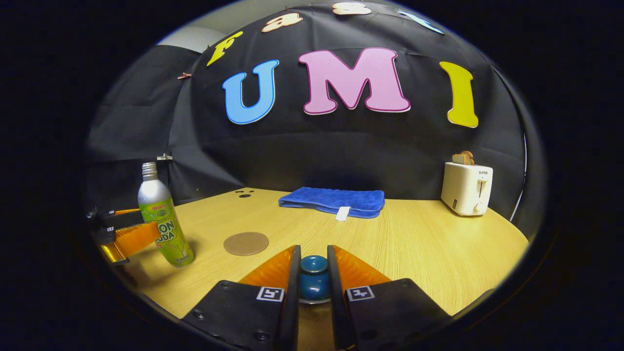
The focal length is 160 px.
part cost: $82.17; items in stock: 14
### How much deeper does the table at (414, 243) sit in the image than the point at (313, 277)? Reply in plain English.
14.5 cm farther.

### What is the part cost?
$82.17

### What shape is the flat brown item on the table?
The flat brown item is round.

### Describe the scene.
A gripper with orange and black fingers holds a small teal object over a light wooden table. On the table are a green and silver bottle, a round brown disc, a folded blue cloth and a white toaster. Behind it, black fabric is decorated with colourful letters, including a large "UMI".

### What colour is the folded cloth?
The folded cloth is blue.

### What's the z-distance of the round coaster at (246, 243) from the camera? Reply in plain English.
Maybe 27.5 cm.

